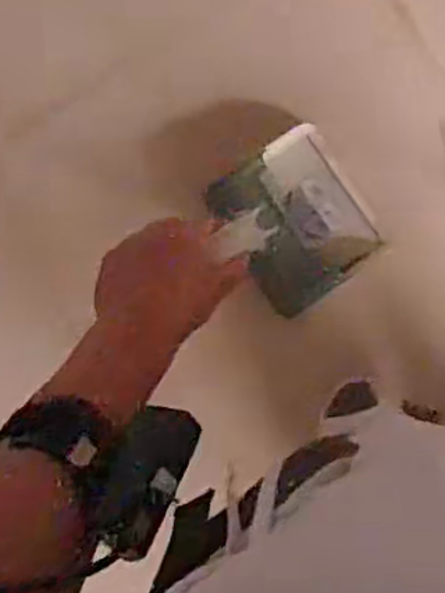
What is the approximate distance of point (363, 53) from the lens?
1507mm

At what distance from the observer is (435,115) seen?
1.456m

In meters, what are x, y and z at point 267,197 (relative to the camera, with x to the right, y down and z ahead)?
(0.077, -0.168, 1.298)

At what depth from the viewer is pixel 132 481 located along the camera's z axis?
0.421 meters

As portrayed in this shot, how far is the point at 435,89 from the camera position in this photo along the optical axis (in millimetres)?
1434

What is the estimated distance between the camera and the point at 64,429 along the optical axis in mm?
437

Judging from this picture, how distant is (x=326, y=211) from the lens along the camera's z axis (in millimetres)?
1344

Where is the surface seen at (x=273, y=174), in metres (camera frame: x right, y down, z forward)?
(0.087, -0.209, 1.301)

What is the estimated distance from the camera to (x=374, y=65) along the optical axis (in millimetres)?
1501

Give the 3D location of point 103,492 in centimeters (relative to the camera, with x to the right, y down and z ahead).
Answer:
(-5.8, 9.4, 41.5)

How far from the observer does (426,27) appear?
4.641 ft

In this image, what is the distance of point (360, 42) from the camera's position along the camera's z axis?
4.932ft
